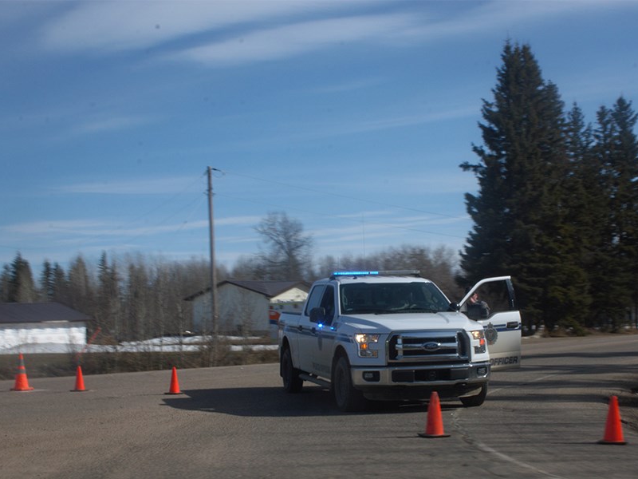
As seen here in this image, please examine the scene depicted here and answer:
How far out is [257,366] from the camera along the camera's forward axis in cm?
2603

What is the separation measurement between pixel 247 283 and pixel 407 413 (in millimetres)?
57567

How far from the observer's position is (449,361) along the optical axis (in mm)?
11463

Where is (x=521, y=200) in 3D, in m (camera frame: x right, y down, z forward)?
(13.15, -2.51, 49.71)

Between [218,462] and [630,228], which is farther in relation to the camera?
[630,228]

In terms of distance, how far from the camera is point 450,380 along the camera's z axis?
11.4 meters

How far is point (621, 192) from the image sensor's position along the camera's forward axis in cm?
6049

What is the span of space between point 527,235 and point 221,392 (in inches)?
1411

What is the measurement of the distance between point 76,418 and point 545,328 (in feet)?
139

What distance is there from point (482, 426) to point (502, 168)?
42.5 meters

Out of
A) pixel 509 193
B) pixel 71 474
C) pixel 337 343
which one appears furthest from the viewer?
pixel 509 193

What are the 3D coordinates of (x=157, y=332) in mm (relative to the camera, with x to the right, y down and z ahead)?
(-7981, 4592, 37536)

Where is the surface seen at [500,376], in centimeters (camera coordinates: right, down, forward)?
(440, 332, 1858)

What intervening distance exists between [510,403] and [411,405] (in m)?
1.69

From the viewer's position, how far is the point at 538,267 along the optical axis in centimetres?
4866

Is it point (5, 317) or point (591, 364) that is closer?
point (591, 364)

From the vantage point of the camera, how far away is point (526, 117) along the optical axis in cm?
5100

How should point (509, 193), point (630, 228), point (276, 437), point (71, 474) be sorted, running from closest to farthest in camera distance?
point (71, 474) → point (276, 437) → point (509, 193) → point (630, 228)

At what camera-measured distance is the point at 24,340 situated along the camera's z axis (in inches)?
2321

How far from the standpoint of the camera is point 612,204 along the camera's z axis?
60377 millimetres

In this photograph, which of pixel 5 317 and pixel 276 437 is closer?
pixel 276 437

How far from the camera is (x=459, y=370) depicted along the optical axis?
11.4 meters

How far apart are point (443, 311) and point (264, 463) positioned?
5383mm
